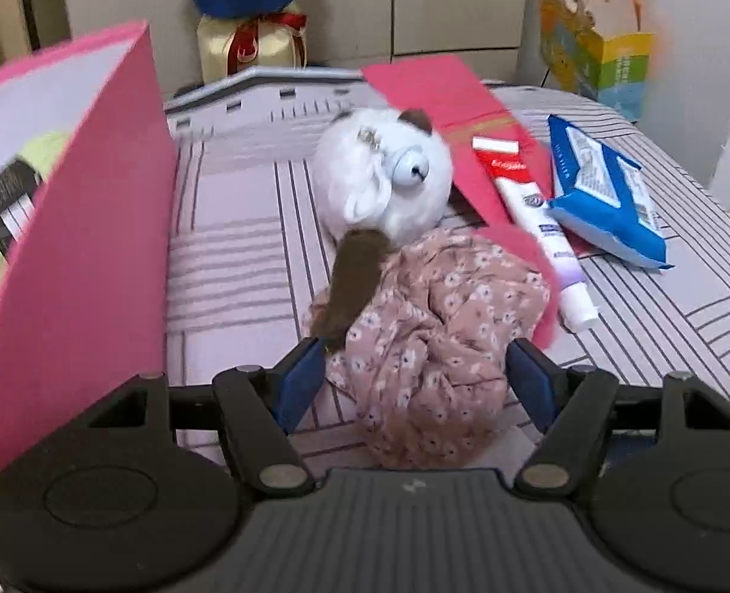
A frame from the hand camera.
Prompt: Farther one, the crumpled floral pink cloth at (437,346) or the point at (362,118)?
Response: That's the point at (362,118).

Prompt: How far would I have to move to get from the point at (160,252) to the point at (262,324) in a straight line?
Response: It's about 0.072 metres.

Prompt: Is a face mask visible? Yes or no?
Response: no

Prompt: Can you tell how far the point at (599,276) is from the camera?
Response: About 0.224 metres.

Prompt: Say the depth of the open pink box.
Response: Looks like 0.114 metres.

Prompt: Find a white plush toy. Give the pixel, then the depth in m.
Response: (383,178), 0.187 metres

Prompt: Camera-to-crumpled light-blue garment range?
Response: I can't find the crumpled light-blue garment in this picture.

